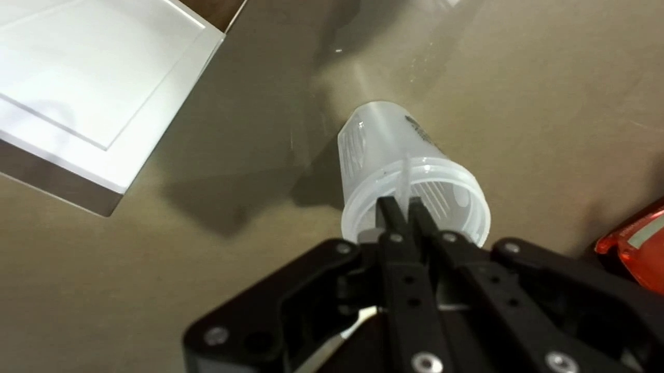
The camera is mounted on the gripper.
Input: Does the surface at (142,235) appear deeper in the image than the surface at (140,323)?
Output: no
Input: Does the surface at (91,115) appear deeper in the image than the surface at (392,210)?
Output: yes
Input: Does the surface at (558,51) appear deeper in the image than the surface at (298,218)?
Output: no
Input: Please determine how far apart the surface at (298,218) and the surface at (91,115) are. Reply in plain English.
Output: Best guess: 8.0 in.
Input: How far is the surface at (179,333) from where the picture was taken? Reply in plain English.
Output: The surface at (179,333) sits about 18.7 in away.
Input: For the log: distance between the surface at (392,210) and the surface at (140,323)? Reply in plain English.
Output: About 16.7 in.
Input: What's the spatial distance between the surface at (558,51) and the surface at (142,235)? Reply in plain English.
Output: 16.3 in or so.
